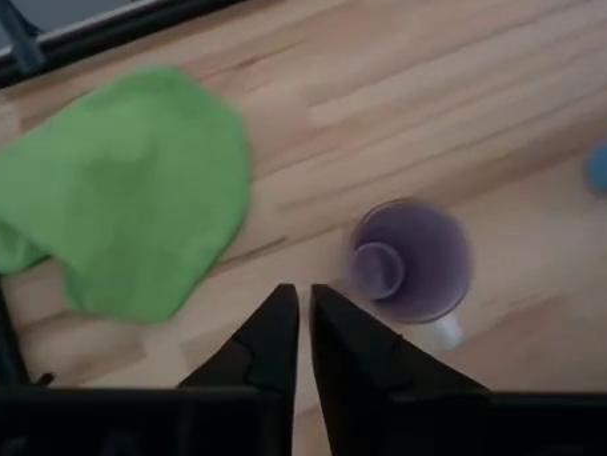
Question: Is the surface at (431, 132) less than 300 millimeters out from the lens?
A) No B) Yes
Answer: A

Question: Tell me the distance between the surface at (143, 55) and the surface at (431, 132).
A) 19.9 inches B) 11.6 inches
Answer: B

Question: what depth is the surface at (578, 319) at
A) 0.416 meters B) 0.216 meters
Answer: A

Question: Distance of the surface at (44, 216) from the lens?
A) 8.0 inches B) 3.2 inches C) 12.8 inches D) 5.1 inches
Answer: C

